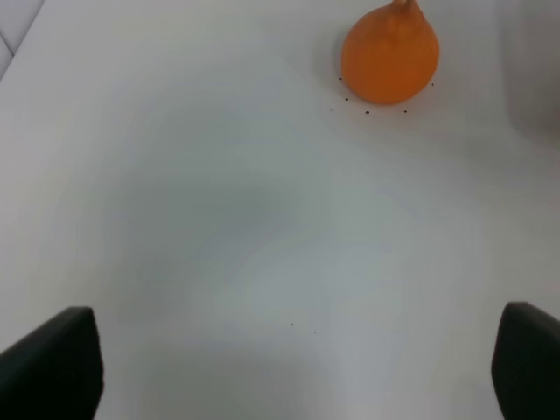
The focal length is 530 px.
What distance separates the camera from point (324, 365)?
0.347m

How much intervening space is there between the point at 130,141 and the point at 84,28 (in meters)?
0.170

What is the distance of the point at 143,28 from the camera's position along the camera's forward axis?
0.547m

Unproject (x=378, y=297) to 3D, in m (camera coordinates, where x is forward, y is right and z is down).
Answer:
(0.373, 0.070, 0.062)

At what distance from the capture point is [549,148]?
0.443 metres

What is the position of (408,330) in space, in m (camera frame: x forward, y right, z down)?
(0.358, 0.087, 0.082)

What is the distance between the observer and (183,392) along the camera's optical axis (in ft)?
1.115

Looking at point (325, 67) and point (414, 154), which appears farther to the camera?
point (325, 67)

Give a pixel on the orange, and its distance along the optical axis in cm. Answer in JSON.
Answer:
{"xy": [388, 52], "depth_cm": 42.7}

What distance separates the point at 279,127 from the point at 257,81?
2.39 inches

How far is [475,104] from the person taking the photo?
474 millimetres

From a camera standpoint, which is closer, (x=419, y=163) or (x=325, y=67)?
(x=419, y=163)

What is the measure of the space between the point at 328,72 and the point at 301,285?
0.223m

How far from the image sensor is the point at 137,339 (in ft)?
1.183

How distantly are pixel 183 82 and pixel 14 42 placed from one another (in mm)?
179

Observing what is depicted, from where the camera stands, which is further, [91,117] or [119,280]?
[91,117]

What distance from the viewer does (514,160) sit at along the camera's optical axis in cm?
43.7

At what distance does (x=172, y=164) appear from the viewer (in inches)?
17.51
